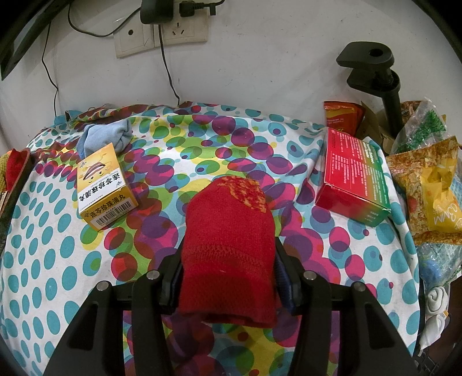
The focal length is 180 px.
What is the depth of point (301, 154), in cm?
18.9
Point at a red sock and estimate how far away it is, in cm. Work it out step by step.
Position in the image: (231, 231)
Opposite edges: (182, 247), (275, 253)
Size in the image = sqrt((275 - 182)^2 + (253 - 247)^2) = 93 px
Real size ≈ 4.9 cm
Depth = focal length * real size / size in the image = 180 * 4.9 / 93 = 9.5 cm
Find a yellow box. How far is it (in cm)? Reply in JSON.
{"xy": [104, 192], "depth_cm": 11.7}
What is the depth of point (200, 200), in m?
0.107
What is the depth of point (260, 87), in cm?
21.8
